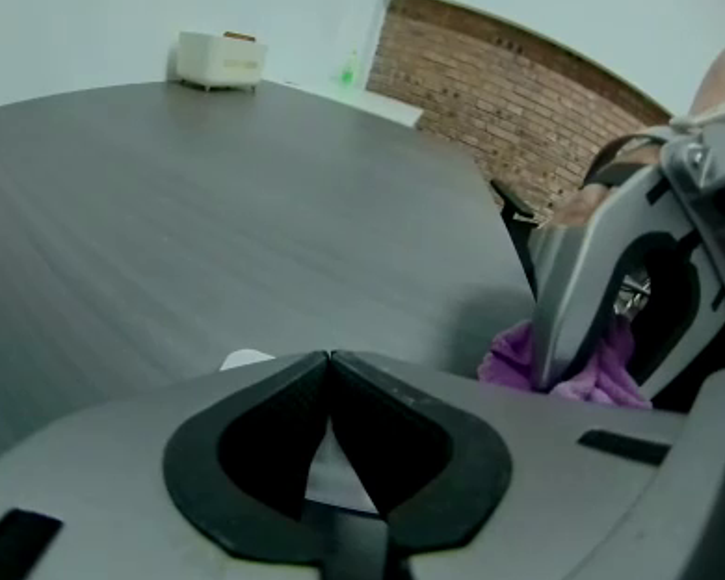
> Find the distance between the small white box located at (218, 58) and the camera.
The camera is 41.7 centimeters from the small white box located at (218, 58).
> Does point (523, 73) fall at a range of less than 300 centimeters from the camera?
yes
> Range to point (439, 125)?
Around 154.8 centimeters.
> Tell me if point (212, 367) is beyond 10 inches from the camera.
no
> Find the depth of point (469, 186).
Around 46.7 centimeters.
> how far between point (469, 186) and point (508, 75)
About 149.6 centimeters, straight-line.
